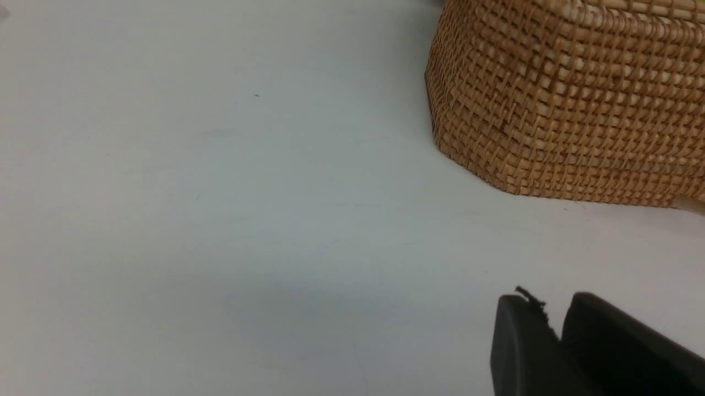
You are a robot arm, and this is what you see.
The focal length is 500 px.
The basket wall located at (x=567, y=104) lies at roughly 26 cm from the camera.
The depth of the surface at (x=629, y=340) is 9 cm.
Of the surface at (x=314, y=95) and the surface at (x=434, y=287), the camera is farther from the surface at (x=314, y=95).
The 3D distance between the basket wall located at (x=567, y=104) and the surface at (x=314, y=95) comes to 16 cm.
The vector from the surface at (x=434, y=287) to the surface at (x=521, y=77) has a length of 12 cm.
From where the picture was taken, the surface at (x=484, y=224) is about 28 cm away.
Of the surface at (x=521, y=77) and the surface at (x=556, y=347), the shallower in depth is the surface at (x=556, y=347).
